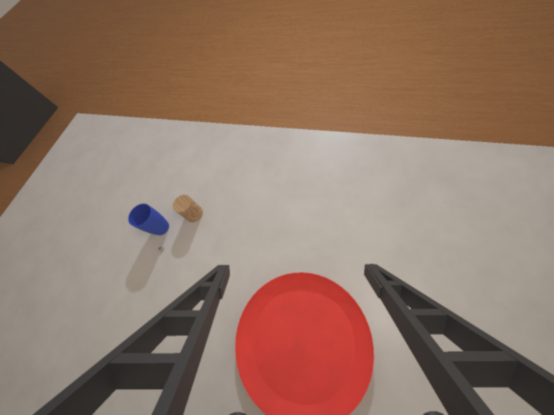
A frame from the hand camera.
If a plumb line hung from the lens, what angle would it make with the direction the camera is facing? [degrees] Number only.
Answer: 28
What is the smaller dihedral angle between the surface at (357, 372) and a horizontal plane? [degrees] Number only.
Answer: 33
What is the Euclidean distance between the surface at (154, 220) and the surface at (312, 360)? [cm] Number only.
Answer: 35.3
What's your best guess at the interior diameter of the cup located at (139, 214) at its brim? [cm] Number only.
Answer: 4.4
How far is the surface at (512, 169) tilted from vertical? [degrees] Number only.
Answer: 90
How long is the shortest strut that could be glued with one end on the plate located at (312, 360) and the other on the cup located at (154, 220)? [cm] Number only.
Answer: 22.5
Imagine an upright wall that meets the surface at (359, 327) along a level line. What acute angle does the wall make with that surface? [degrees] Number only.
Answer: 55
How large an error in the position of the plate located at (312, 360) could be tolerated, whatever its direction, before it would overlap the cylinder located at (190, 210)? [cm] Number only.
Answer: 19.3
